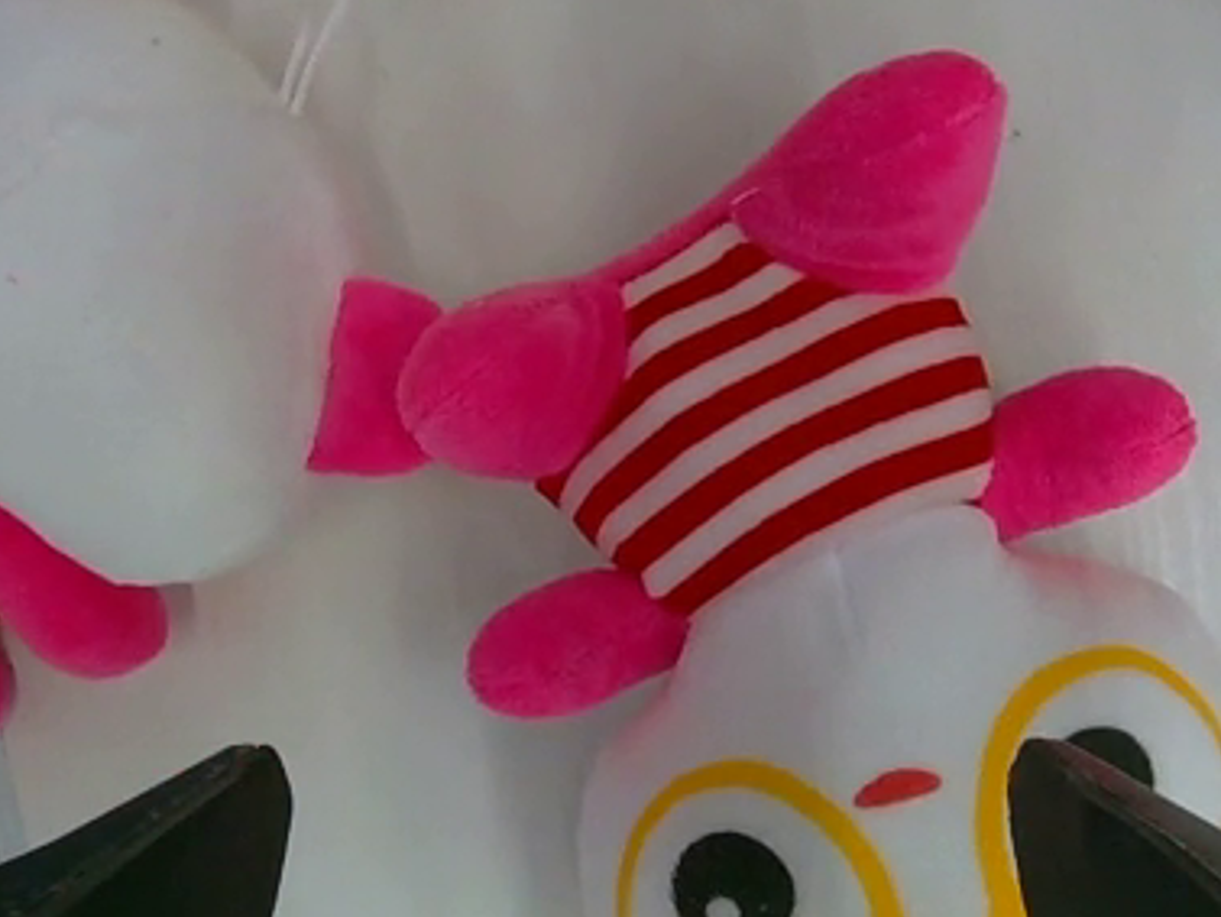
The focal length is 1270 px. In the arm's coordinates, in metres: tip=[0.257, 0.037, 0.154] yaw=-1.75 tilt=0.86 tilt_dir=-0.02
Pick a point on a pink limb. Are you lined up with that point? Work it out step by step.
Pink limb: at (89, 626)
Where the gripper would land, going straight down: (719, 716)
Error right in the image ≈ -0.140 m
Error up in the image ≈ 0.013 m
Image right, in the arm's axes = (cos(yaw), sin(yaw)) = (cos(-1.75), sin(-1.75)) = (-0.178, -0.984)
Image up, in the arm's axes = (-sin(yaw), cos(yaw)) = (0.984, -0.178)
Move = error right * image right + error up * image up = -0.140 * (-0.178, -0.984) + 0.013 * (0.984, -0.178) = (0.038, 0.135) m
New position = tip + move = (0.257, 0.037) + (0.038, 0.135) = (0.295, 0.172) m
Length of the move = sqrt(0.038^2 + 0.135^2) = 0.140 m
Lined up (within 0.02 m)? 0.140 >= 0.02, so no
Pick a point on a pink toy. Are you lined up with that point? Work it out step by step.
Pink toy: at (59, 371)
Where the gripper would land, going straight down: (719, 716)
Error right in the image ≈ -0.115 m
Error up in the image ≈ 0.061 m
Image right, in the arm's axes = (cos(yaw), sin(yaw)) = (cos(-1.75), sin(-1.75)) = (-0.178, -0.984)
Image up, in the arm's axes = (-sin(yaw), cos(yaw)) = (0.984, -0.178)
Move = error right * image right + error up * image up = -0.115 * (-0.178, -0.984) + 0.061 * (0.984, -0.178) = (0.080, 0.102) m
New position = tip + move = (0.257, 0.037) + (0.080, 0.102) = (0.337, 0.139) m
Length of the move = sqrt(0.080^2 + 0.102^2) = 0.130 m
Lined up (within 0.02 m)? 0.130 >= 0.02, so no
